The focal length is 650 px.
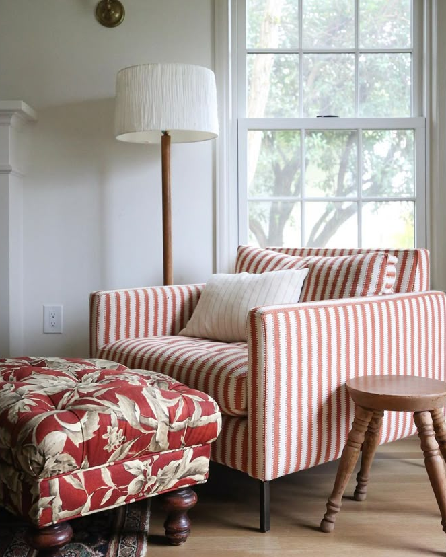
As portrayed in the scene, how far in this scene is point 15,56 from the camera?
9.75ft

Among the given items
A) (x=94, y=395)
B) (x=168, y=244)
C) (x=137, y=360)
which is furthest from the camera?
(x=168, y=244)

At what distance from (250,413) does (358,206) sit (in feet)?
5.14

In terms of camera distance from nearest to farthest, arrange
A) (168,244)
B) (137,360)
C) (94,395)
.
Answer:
(94,395)
(137,360)
(168,244)

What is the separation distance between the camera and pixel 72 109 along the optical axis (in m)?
2.98

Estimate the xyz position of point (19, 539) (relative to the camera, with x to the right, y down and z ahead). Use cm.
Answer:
(-53, 68, 171)

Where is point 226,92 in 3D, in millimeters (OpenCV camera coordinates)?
(15, -845, 2972)

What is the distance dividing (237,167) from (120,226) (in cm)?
61

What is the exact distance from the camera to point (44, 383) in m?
1.65

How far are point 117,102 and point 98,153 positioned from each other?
0.44 m

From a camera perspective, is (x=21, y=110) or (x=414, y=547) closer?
(x=414, y=547)

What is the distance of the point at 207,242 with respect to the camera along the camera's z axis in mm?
3004

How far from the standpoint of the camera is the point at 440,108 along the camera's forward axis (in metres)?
2.96

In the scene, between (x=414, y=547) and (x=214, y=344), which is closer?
(x=414, y=547)

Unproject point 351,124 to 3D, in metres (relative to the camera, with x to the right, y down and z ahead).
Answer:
(0.59, -0.71, 3.00)

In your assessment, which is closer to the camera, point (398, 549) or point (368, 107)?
point (398, 549)

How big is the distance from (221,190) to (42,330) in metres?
1.04

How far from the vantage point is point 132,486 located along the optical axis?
5.03ft

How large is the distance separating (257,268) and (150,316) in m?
0.47

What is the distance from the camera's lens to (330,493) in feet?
6.79

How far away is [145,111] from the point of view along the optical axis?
2512mm

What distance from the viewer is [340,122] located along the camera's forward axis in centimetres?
301

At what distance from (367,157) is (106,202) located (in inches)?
48.2
